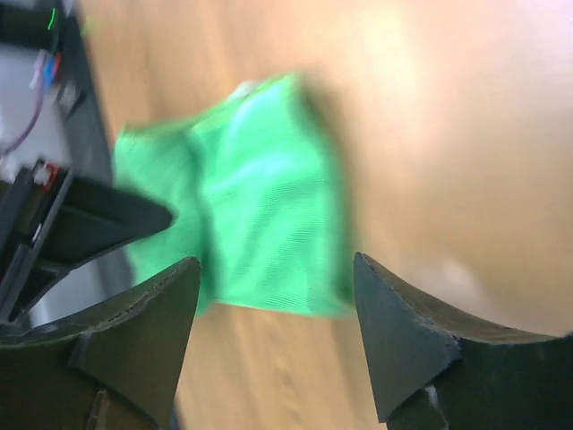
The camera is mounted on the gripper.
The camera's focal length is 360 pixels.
the spot at pixel (521, 69) z distance from camera - 13.5 centimeters
farther from lens, the spot at pixel (439, 111) or the green towel at (243, 198) - The green towel at (243, 198)
d(the green towel at (243, 198), the spot at pixel (511, 28)) - 16.7 centimeters
the spot at pixel (499, 161) depth value - 14.5 centimeters
greater camera distance (the spot at pixel (231, 30), the spot at pixel (556, 135)) - The spot at pixel (231, 30)
camera-to-spot at pixel (331, 263) distance - 19.9 centimeters
estimated depth of the spot at pixel (511, 28) - 13.5 centimeters
